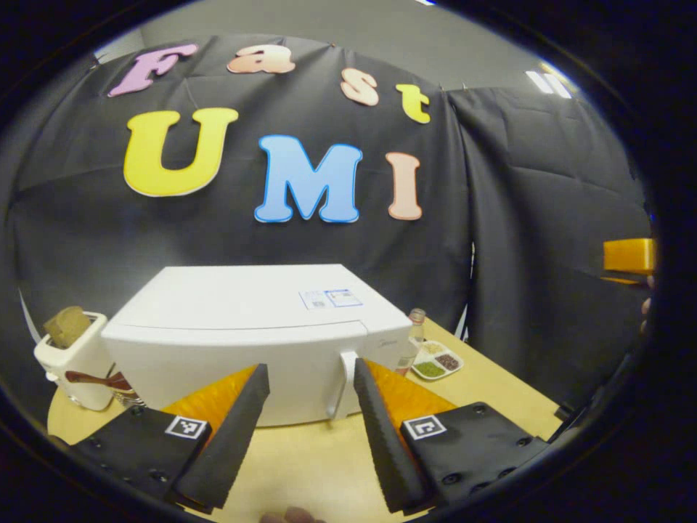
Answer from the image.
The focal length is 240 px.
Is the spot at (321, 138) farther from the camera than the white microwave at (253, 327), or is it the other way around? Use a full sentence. Between the spot at (321, 138) and the white microwave at (253, 327), the one lying at greater depth is the spot at (321, 138).
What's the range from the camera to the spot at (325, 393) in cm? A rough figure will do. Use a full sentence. The camera is separated from the spot at (325, 393) by 30 centimetres.
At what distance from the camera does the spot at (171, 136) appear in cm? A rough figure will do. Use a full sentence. The spot at (171, 136) has a depth from the camera of 39 centimetres.
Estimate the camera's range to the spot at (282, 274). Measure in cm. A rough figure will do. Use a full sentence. The spot at (282, 274) has a depth from the camera of 44 centimetres.
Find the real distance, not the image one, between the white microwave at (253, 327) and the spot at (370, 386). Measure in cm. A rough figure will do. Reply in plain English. Straight-line distance, the white microwave at (253, 327) to the spot at (370, 386): 18 centimetres.
